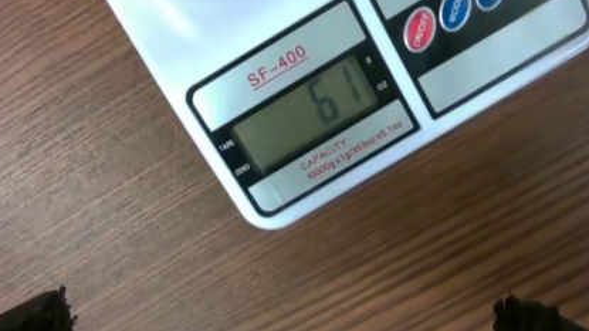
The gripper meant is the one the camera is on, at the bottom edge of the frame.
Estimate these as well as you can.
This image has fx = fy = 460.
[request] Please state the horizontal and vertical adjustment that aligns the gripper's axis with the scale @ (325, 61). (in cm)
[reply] Go 1 centimetre to the right and 3 centimetres up.
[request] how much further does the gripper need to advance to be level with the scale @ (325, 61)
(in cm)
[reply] Approx. 9 centimetres.
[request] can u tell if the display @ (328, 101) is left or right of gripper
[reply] Right!
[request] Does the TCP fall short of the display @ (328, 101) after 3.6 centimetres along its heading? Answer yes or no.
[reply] Yes
